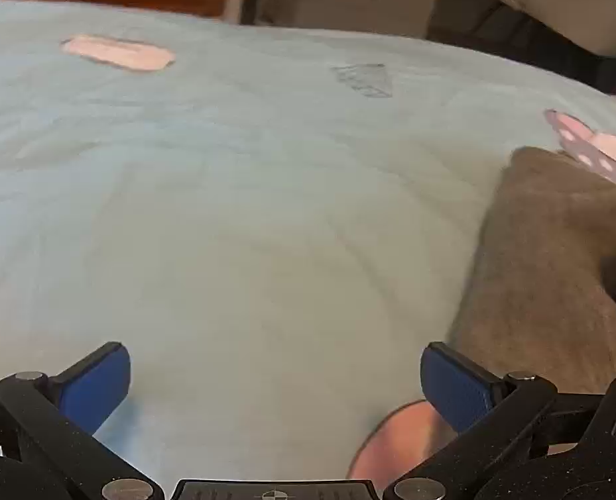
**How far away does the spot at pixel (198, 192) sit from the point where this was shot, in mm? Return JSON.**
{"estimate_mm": 267}

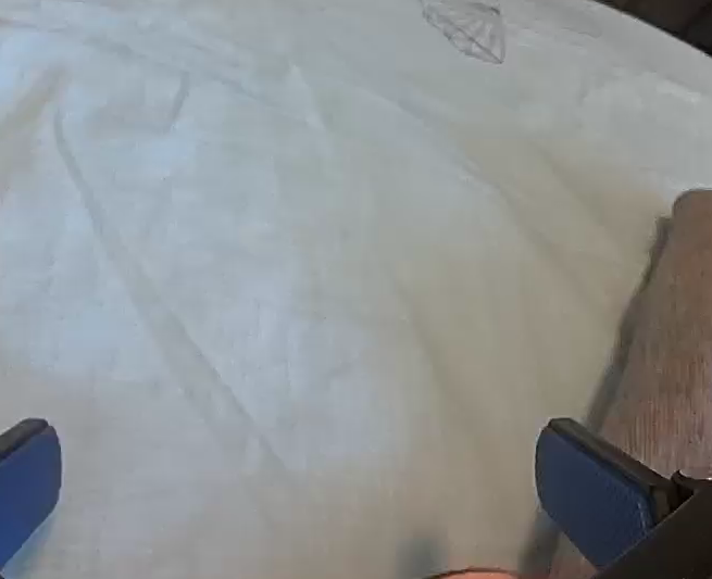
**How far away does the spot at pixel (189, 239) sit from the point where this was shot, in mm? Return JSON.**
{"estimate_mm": 231}

